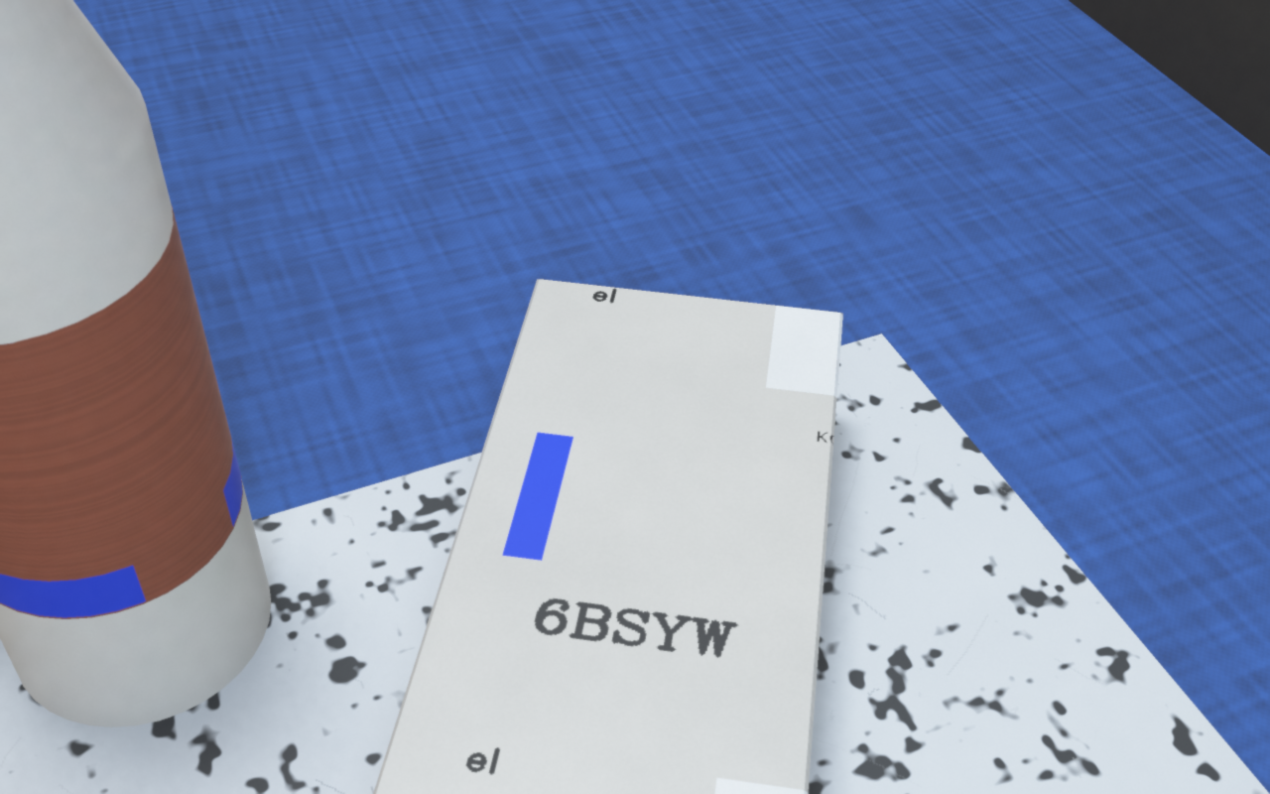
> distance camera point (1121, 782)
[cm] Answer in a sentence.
I'd estimate 31.6 cm.
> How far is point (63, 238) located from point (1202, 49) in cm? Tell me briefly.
About 56.9 cm.
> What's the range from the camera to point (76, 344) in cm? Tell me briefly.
Somewhere near 24.9 cm.
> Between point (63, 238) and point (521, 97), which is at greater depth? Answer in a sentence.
It would be point (521, 97).
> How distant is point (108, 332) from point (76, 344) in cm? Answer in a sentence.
That's roughly 0.6 cm.
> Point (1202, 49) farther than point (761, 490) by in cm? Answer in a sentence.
My estimate is 33.4 cm.
